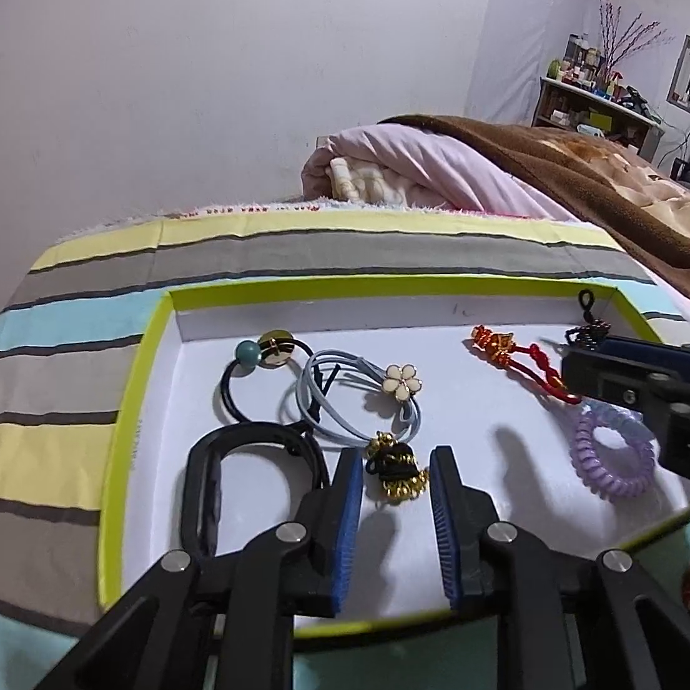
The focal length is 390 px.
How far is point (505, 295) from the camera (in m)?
0.216
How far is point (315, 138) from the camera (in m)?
1.139
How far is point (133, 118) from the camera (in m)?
0.688
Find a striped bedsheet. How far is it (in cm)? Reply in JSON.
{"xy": [68, 351], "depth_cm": 16.6}
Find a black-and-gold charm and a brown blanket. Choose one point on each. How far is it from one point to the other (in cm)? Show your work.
Black-and-gold charm: pixel (391, 458), depth ≈ 14.2 cm
Brown blanket: pixel (547, 159), depth ≈ 56.5 cm
Offset across the image ≈ 46.8 cm
Depth offset = 56.5 - 14.2 = 42.3 cm
Distance = √(offset across the image² + depth offset²) = √(46.8² + 42.3²) = 63.1 cm
